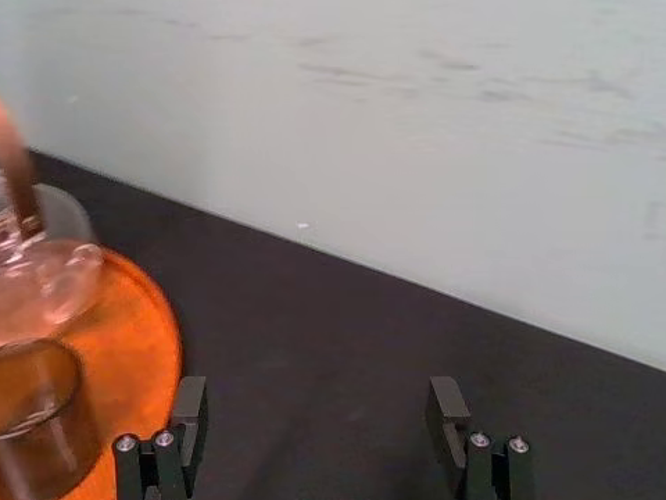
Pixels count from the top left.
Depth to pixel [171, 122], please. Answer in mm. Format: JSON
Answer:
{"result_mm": 520}
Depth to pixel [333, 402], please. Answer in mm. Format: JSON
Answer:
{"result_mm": 362}
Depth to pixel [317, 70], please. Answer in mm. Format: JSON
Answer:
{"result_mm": 420}
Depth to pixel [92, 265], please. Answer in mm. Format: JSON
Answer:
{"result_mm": 354}
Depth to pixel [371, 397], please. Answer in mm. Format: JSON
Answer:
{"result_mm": 366}
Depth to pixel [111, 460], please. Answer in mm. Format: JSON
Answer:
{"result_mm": 309}
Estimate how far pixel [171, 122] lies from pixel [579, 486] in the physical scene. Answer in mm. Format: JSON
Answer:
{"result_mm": 441}
